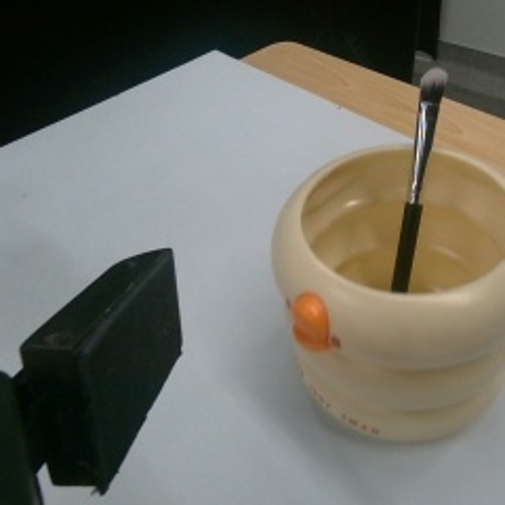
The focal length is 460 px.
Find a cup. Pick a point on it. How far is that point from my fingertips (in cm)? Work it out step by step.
Where the fingertips would meet: at (357, 278), depth: about 11.2 cm
Cup: at (411, 306), depth: about 14.3 cm
Forward = object depth - fingertip depth = 14.3 - 11.2 = 3.1 cm
Right of the fingertips: about 1.9 cm
Down from the fingertips: about 1.0 cm
Distance = sqrt(forward^2 + right^2 + down^2) = sqrt(3.1^2 + 1.9^2 + 1.0^2) = 3.8 cm
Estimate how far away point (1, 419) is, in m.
0.056
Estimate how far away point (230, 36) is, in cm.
92.0
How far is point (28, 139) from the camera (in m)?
0.419
